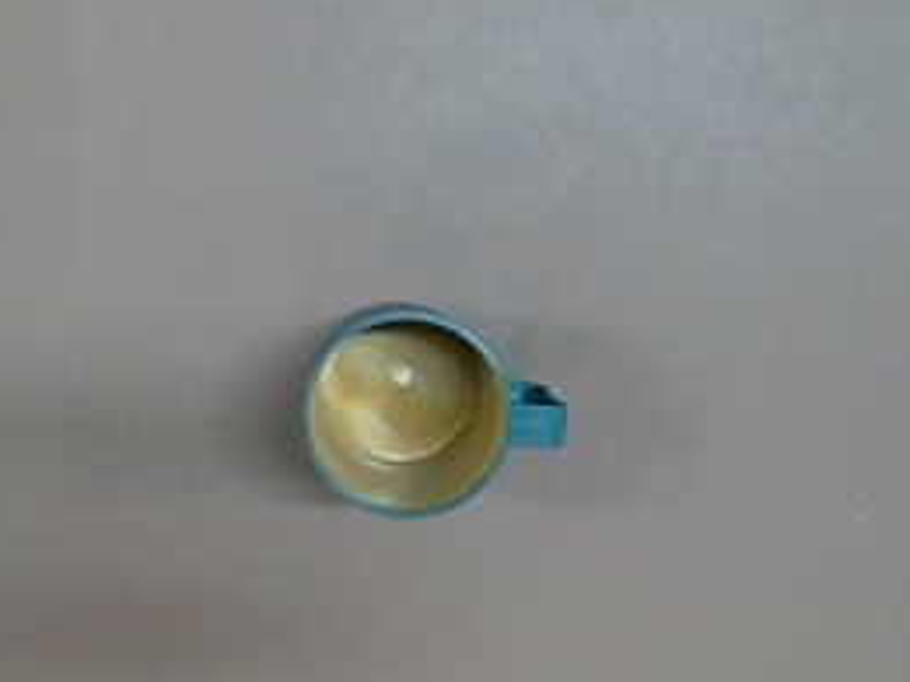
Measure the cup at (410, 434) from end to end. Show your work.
Actual span ≈ 9.0 cm
Opposite edges: (355, 505), (483, 342)
Span in pixels = √((483 − 355)² + (505 − 342)²) = 207 px
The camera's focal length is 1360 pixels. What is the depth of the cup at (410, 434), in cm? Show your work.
Depth = focal length × actual span / span in pixels = 1360 × 9.0 / 207 = 59.1 cm
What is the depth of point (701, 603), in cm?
63.7
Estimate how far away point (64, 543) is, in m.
0.640
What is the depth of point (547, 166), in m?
0.595
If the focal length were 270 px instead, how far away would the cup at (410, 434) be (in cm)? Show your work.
Depth = focal length × actual span / span in pixels = 270 × 9.0 / 207 = 11.7 cm
